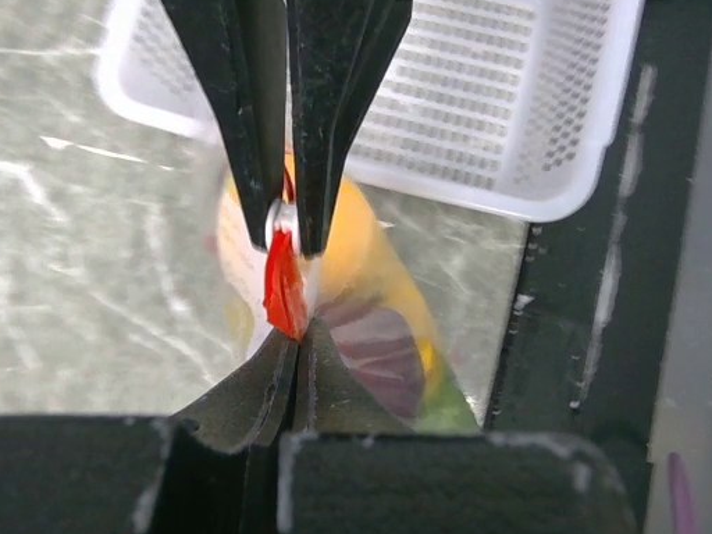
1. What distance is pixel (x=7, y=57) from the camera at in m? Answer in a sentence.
It's roughly 0.484 m from the lens.
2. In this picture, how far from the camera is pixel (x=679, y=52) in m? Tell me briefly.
About 0.477 m from the camera.
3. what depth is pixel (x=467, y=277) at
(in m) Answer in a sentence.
It's 0.452 m away.
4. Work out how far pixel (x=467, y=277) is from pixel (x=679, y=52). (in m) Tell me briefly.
Approximately 0.270 m.
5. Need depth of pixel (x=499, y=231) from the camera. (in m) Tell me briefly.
Roughly 0.457 m.
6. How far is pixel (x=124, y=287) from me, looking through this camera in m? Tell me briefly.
Around 0.451 m.
